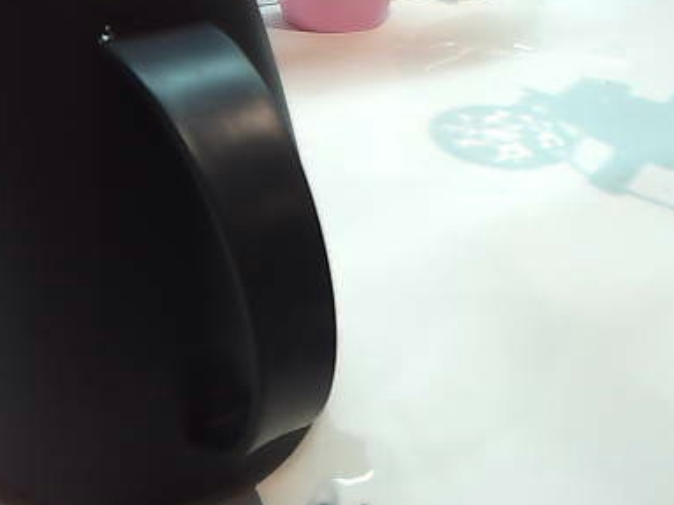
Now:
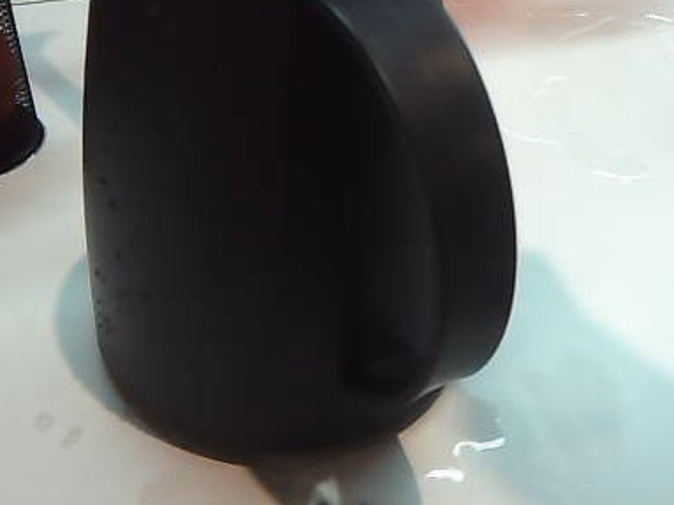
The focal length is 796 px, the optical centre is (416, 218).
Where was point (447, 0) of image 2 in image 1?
[313, 37]
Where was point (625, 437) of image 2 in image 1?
[487, 456]
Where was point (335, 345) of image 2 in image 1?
[182, 398]
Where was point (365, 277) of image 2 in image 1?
[206, 326]
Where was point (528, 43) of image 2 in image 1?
[393, 75]
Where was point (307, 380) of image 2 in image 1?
[156, 436]
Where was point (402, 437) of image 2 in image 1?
[260, 486]
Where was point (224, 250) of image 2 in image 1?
[54, 313]
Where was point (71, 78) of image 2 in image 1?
out of view
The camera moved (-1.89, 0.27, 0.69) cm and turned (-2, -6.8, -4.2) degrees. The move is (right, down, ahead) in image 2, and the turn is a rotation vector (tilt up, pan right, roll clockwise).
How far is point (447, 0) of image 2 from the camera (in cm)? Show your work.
In image 1: (313, 37)
Lens distortion: small
Without the rotation = (313, 37) rotated by (2, 6.8, 4.2) degrees = (422, 5)
Parallax in x = 422 − 447 = -25 px
Pixels from centre = 422 − 416 = 6 px
Depth = (focal length × move right − pixels from centre × move ahead) ÷ parallax = (796 × (-1.89) − 6 × 0.69) ÷ (-25) = (-1504.44 − 4.14) ÷ (-25) = -1508.58 ÷ (-25) = 60.3 cm
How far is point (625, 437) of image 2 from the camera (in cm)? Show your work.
In image 1: (487, 456)
Lens distortion: small
Without the rotation = (487, 456) rotated by (2, 6.8, 4.2) degrees = (566, 438)
Parallax in x = 566 − 625 = -59 px
Pixels from centre = 566 − 416 = 150 px
Depth = (focal length × move right − pixels from centre × move ahead) ÷ parallax = (796 × (-1.89) − 150 × 0.69) ÷ (-59) = (-1504.44 − 103.5) ÷ (-59) = -1607.94 ÷ (-59) = 27.3 cm
